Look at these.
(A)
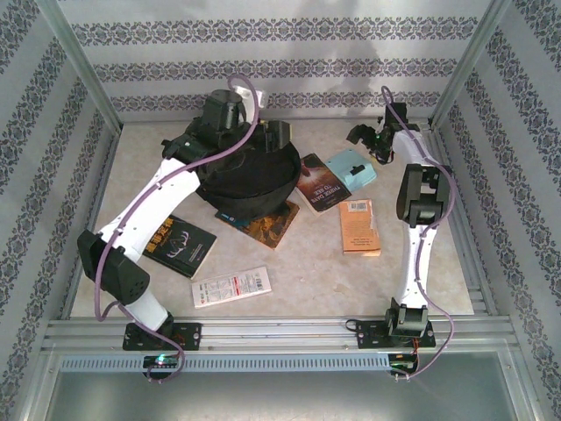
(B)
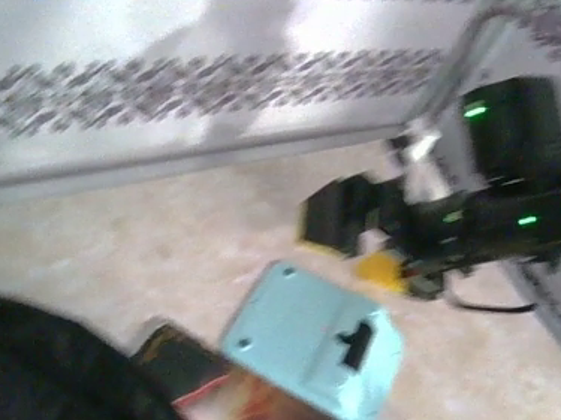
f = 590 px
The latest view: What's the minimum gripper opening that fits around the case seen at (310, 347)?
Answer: 6.0 inches
